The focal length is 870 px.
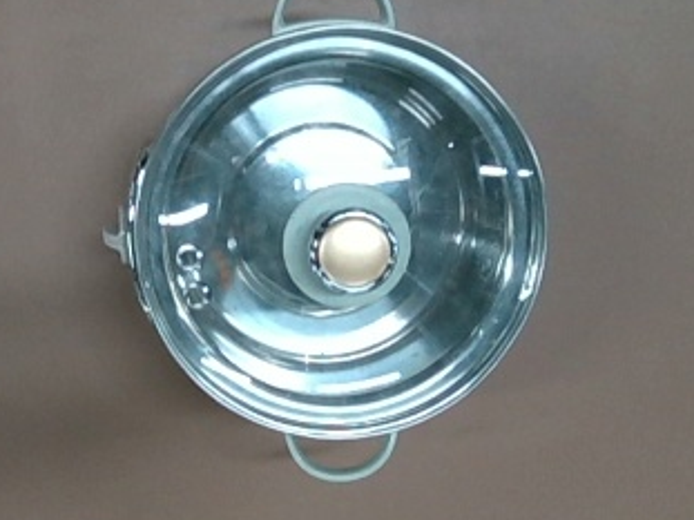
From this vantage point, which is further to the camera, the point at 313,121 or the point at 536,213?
the point at 313,121

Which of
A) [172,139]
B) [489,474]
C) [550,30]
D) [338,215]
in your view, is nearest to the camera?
[338,215]

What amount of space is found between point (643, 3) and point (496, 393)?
30.4 centimetres

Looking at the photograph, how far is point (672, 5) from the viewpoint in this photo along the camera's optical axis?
64.2cm

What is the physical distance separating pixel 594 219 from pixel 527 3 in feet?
0.542

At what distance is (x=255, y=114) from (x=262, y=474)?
274mm

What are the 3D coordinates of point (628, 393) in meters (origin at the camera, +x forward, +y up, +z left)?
(0.684, -0.103, -0.213)

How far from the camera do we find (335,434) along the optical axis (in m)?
0.518

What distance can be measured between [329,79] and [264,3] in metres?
0.090

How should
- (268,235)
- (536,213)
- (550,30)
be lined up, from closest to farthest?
1. (536,213)
2. (268,235)
3. (550,30)

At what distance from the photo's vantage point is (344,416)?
52.6 centimetres

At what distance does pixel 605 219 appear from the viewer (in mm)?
660

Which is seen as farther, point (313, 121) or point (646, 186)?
point (646, 186)

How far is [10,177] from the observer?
0.596 metres

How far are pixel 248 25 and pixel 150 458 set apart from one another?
32.7 centimetres

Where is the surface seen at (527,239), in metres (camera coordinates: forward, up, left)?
(0.538, 0.012, -0.108)

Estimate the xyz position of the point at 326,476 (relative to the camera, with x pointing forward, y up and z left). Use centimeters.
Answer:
(61.2, -15.3, 1.5)

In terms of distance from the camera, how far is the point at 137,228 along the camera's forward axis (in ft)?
1.660

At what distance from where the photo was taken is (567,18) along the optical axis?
0.634 m

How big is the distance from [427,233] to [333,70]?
13.0 cm

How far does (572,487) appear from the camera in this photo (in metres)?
0.690

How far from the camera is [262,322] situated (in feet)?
1.929

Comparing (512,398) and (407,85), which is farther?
(512,398)
